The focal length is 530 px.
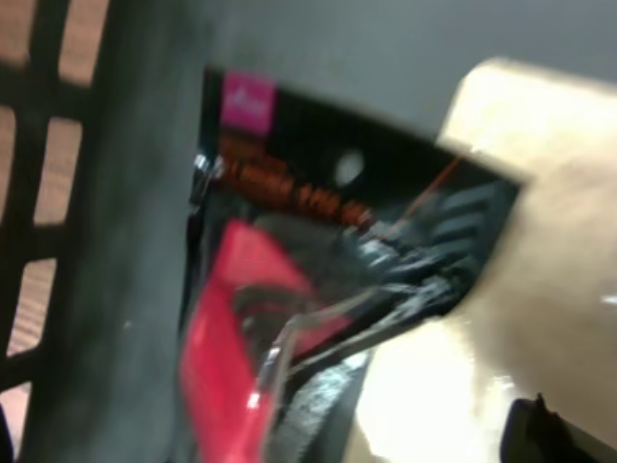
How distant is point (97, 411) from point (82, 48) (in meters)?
0.107

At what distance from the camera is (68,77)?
121mm

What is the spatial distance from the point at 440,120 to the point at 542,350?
0.061m

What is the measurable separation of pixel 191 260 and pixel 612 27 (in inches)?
4.61

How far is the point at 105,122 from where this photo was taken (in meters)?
0.138

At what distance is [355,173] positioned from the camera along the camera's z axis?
128 millimetres

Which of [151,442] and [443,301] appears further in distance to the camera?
[151,442]

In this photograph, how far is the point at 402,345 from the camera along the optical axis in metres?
0.138

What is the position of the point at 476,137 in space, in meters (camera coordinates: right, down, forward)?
(0.040, -0.023, 0.133)

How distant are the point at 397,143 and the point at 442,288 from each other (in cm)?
3.5

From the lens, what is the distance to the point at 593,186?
5.01 inches

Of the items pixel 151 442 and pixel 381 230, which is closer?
pixel 381 230

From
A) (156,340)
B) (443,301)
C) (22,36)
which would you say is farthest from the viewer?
(156,340)

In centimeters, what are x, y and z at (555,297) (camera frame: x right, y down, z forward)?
(5.7, 1.6, 13.0)

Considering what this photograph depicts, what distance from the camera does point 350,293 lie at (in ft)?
0.419

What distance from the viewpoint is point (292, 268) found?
0.428 ft

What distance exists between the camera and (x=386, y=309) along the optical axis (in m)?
0.127

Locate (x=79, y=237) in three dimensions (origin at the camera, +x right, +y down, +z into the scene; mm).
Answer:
(-63, 2, 141)

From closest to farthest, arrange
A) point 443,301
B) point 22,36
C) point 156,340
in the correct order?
point 22,36 → point 443,301 → point 156,340

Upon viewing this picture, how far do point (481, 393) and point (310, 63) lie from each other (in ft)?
0.309

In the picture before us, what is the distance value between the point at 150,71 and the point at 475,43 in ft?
0.279

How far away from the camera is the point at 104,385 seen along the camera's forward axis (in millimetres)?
158
